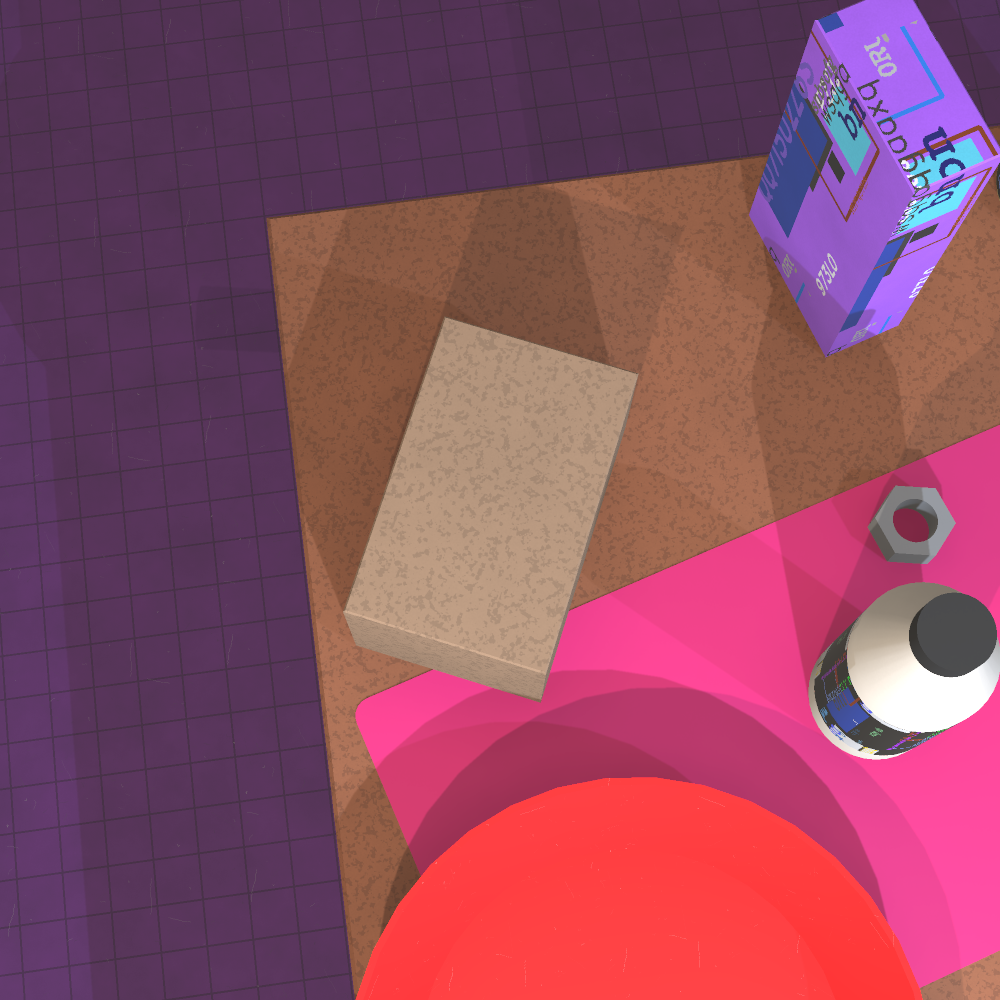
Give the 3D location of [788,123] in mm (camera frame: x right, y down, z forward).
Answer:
(125, -163, 755)

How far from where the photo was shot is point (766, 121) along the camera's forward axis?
5.653ft

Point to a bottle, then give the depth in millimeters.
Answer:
[905, 671], 671 millimeters

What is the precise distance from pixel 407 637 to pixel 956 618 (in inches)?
8.93

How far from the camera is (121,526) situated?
1.608 m

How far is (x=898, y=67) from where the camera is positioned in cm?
67.7

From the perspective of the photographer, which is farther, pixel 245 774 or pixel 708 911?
pixel 245 774

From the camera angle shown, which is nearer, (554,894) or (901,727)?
(901,727)

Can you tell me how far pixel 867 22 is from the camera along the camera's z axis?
26.84 inches

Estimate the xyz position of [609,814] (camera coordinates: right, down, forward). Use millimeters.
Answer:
(47, 136, 751)

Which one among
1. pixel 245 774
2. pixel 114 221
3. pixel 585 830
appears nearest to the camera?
pixel 585 830

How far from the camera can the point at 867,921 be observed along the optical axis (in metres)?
0.727

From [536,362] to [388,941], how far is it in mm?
252

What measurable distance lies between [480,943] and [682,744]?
0.414ft

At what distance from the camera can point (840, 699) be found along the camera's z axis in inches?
28.81

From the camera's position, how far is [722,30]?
5.741 feet

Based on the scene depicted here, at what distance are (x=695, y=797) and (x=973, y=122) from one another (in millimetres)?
297

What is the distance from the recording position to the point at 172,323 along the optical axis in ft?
5.453
